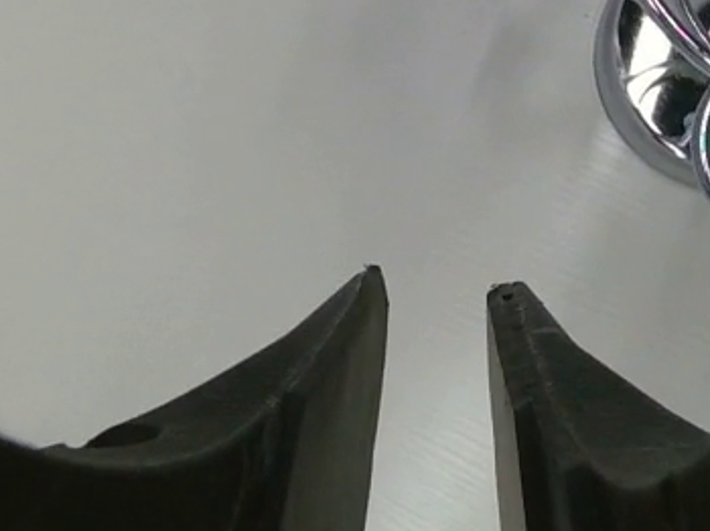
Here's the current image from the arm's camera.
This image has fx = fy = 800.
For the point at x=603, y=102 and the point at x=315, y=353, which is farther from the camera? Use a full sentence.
Looking at the point at x=603, y=102 and the point at x=315, y=353, the one further back is the point at x=603, y=102.
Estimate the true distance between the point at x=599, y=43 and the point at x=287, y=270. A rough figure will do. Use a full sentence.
A string stretched from the point at x=599, y=43 to the point at x=287, y=270 would measure 212 mm.
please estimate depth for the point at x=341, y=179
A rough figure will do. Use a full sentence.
The distance from the camera to the point at x=341, y=179 comes out to 446 mm.
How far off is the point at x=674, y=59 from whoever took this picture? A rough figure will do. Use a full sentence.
Relative to the camera, the point at x=674, y=59 sits at a depth of 387 mm.
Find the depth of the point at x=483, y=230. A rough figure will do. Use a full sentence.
From the lens, the point at x=483, y=230 is about 422 mm away.
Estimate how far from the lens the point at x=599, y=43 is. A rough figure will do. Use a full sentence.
The distance between the lens and the point at x=599, y=43 is 410 mm.
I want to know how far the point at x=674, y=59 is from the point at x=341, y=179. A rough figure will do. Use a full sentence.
The actual distance between the point at x=674, y=59 and the point at x=341, y=179 is close to 190 mm.
